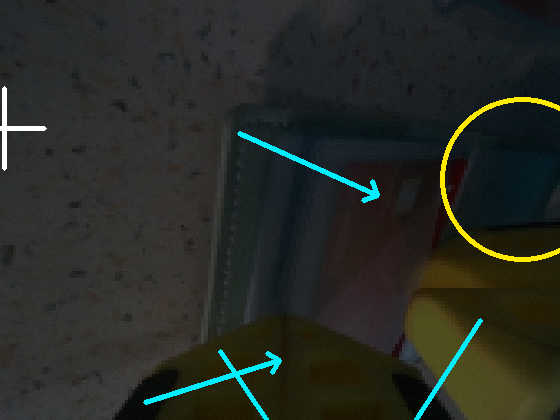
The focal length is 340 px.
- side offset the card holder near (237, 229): Left by 1.1 centimetres.
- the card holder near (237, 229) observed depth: 7.8 centimetres.
